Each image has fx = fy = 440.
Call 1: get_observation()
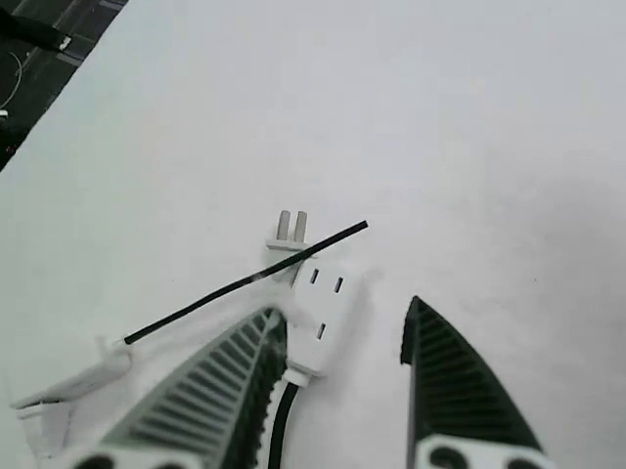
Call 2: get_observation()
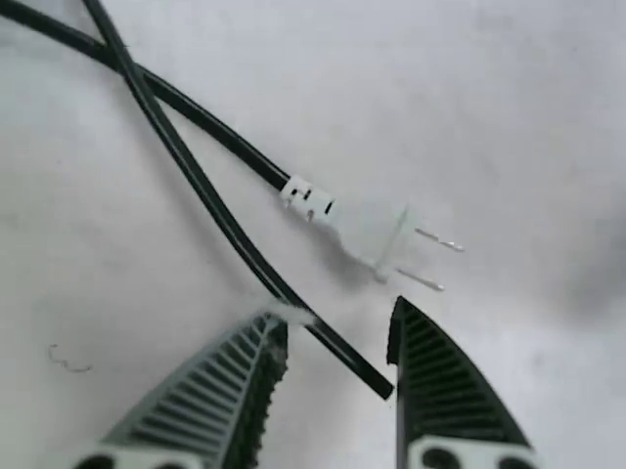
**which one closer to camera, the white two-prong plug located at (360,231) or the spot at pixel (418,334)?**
The spot at pixel (418,334)

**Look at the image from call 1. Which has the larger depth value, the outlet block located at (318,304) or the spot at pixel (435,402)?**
The outlet block located at (318,304)

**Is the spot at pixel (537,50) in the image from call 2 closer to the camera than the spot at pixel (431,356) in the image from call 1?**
No

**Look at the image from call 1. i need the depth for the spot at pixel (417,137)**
Approx. 20.2 cm

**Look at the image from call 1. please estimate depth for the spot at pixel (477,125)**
Approx. 19.8 cm

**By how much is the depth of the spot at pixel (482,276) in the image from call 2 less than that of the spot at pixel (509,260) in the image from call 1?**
2.8 cm

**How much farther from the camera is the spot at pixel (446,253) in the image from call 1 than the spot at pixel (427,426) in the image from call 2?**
10.1 cm

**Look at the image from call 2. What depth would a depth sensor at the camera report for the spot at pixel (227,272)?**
Approx. 14.6 cm

